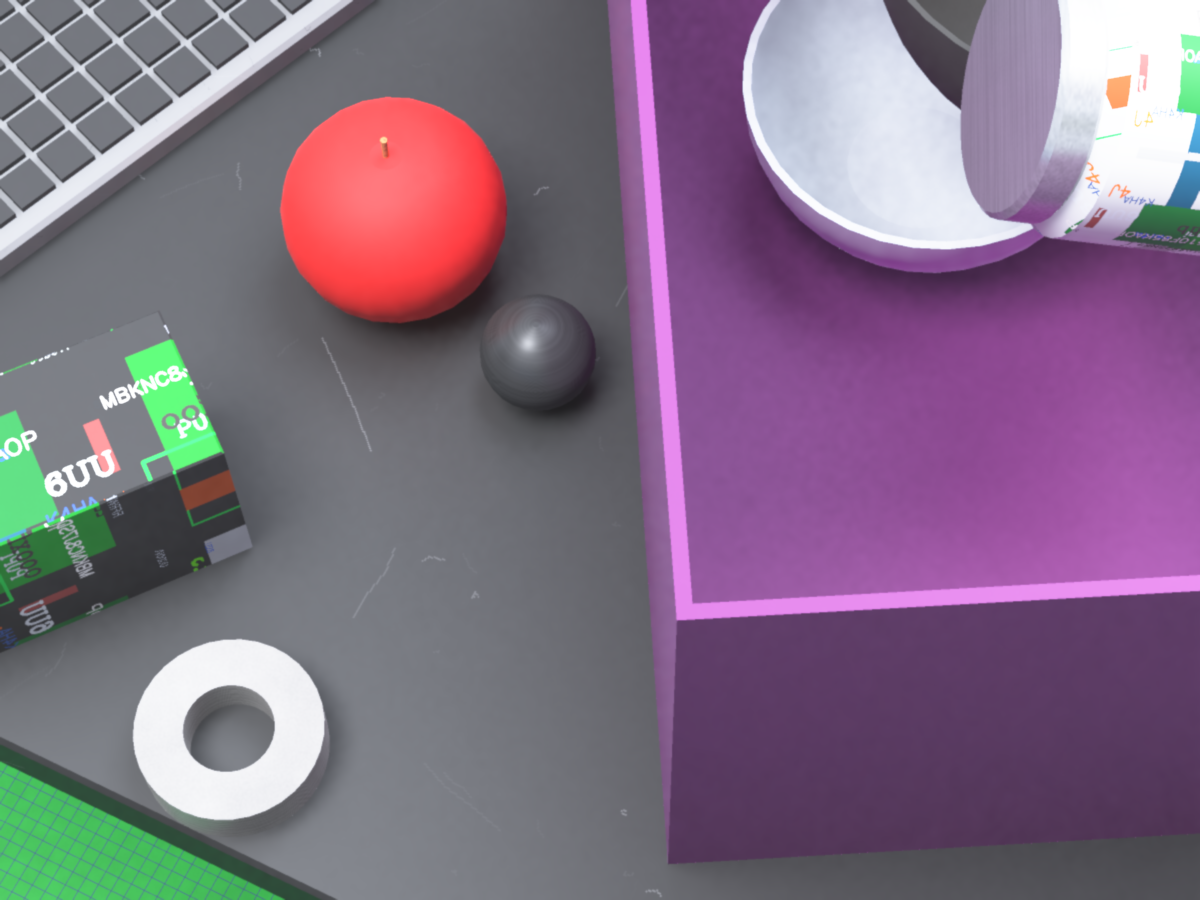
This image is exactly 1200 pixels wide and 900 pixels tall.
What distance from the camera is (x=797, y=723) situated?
835 millimetres

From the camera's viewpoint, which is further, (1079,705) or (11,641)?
(11,641)

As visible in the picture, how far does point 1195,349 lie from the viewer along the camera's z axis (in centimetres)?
103.6

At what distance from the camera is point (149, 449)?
3.074ft

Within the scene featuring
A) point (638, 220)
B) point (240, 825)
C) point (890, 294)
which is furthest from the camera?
point (890, 294)

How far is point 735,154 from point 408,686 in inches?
9.84

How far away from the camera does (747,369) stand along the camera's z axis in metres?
1.03

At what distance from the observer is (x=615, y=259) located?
3.474 feet

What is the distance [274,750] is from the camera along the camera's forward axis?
954 mm

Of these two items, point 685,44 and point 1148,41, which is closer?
point 1148,41

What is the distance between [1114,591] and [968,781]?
15.2cm

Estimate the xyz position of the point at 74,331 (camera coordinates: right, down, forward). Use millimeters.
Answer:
(-199, -45, 1048)

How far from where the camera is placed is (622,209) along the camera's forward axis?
1.06 m

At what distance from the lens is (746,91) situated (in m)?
1.02

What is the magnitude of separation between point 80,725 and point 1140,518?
15.26 inches

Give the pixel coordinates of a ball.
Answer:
[537,352]

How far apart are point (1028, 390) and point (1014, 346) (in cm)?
1.9

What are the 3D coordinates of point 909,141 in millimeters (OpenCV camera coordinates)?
(120, -119, 1072)
